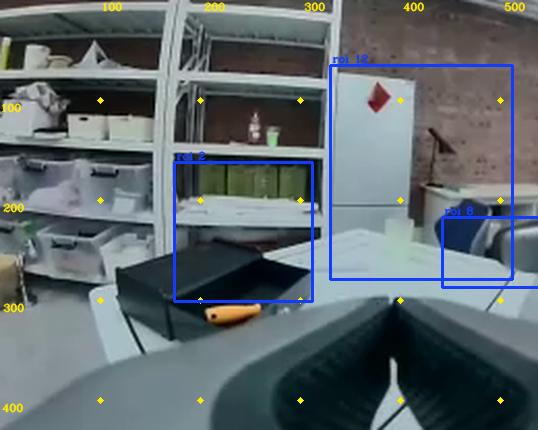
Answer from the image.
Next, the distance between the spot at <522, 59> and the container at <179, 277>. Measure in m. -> 3.40 metres
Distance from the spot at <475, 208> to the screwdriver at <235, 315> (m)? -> 1.30 metres
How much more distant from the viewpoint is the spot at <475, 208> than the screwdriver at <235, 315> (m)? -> 0.76 metres
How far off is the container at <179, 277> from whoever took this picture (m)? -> 0.57 metres
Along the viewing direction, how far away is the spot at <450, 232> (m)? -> 1.42 metres
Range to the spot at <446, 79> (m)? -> 2.26 metres
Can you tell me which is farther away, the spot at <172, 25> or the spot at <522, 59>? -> the spot at <522, 59>
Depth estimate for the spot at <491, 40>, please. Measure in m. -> 2.10 metres
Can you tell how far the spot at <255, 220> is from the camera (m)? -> 1.97 metres
